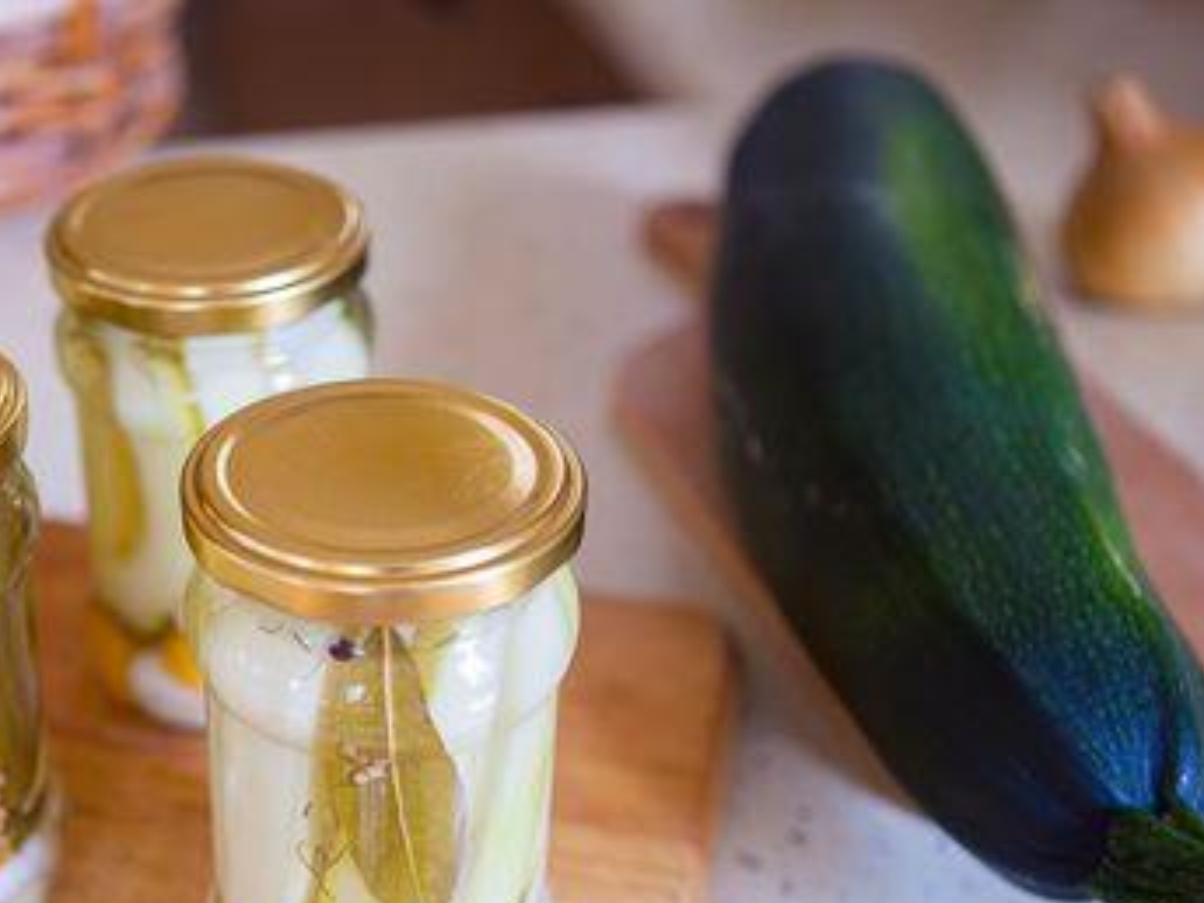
Depth-wise, of the whole green zucchini and the gold metal lid at (x=383, y=502), the nearer is the gold metal lid.
The distance of the gold metal lid at (x=383, y=502) from the whole green zucchini at (x=964, y=516) is about 16.1 centimeters.
